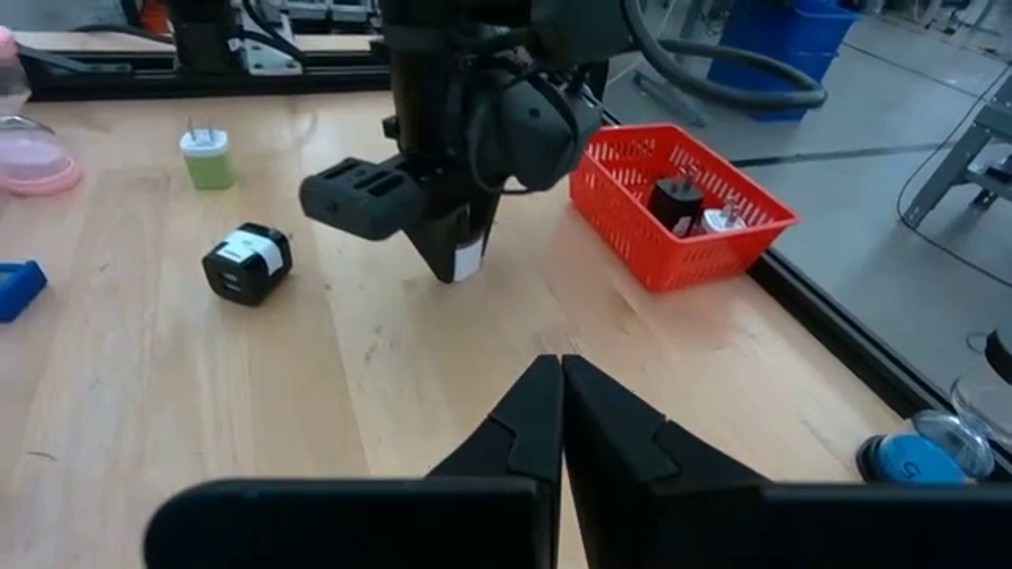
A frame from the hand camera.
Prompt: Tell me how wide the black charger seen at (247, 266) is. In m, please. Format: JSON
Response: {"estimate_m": 0.050}

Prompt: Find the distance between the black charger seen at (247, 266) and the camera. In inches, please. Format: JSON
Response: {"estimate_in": 11.3}

